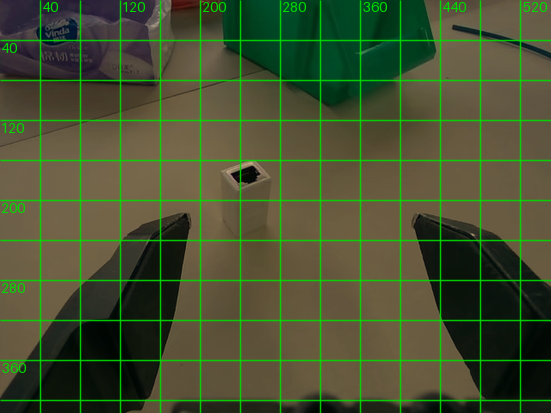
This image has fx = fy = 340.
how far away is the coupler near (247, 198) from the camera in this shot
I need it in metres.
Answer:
Estimated at 0.169 meters.
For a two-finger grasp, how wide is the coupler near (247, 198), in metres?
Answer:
Probably around 0.025 meters.
